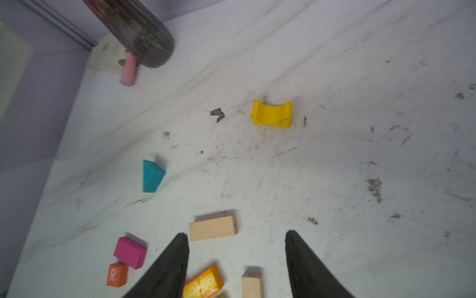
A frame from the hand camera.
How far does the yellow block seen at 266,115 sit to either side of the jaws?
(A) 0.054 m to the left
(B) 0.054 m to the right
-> (B) 0.054 m to the right
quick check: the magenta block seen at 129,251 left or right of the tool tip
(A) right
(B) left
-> (B) left
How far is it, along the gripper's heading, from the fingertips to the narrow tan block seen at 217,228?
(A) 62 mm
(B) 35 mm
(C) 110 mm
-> (C) 110 mm
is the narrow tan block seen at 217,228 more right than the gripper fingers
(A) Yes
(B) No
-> (B) No
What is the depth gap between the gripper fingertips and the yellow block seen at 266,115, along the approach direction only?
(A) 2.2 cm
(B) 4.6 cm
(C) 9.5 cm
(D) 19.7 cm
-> (D) 19.7 cm
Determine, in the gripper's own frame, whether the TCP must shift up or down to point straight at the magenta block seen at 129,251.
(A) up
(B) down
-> (B) down
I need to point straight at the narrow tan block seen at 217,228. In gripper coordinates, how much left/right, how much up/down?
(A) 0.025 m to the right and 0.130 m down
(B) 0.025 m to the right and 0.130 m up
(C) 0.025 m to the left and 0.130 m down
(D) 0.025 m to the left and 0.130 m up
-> (C) 0.025 m to the left and 0.130 m down
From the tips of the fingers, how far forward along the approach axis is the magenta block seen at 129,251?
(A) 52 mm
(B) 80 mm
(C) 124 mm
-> (C) 124 mm
